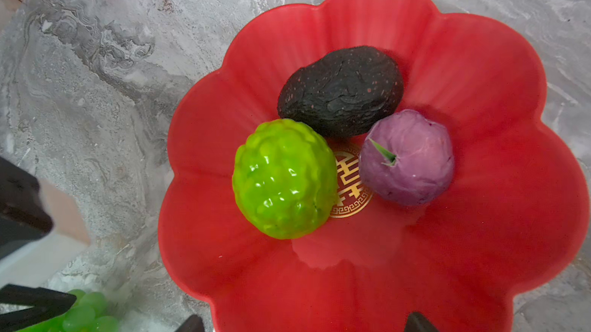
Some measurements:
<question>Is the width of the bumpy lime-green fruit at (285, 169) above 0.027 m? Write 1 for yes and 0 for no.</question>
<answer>1</answer>
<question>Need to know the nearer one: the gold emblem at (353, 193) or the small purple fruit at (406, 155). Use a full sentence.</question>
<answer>Weighing the gold emblem at (353, 193) against the small purple fruit at (406, 155) for camera distance, the nearer is the small purple fruit.</answer>
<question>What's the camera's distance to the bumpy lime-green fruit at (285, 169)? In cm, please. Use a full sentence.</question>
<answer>Looking through the camera, the bumpy lime-green fruit at (285, 169) is about 14.5 cm away.</answer>
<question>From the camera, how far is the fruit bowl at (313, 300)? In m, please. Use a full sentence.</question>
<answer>In camera coordinates, the fruit bowl at (313, 300) has a depth of 0.170 m.</answer>
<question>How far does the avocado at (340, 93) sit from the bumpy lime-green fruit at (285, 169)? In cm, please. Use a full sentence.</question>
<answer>Going straight from the bumpy lime-green fruit at (285, 169) to the avocado at (340, 93) covers 6.5 cm.</answer>
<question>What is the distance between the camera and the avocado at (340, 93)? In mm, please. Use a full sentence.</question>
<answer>Seen from the camera, the avocado at (340, 93) lies at a depth of 171 mm.</answer>
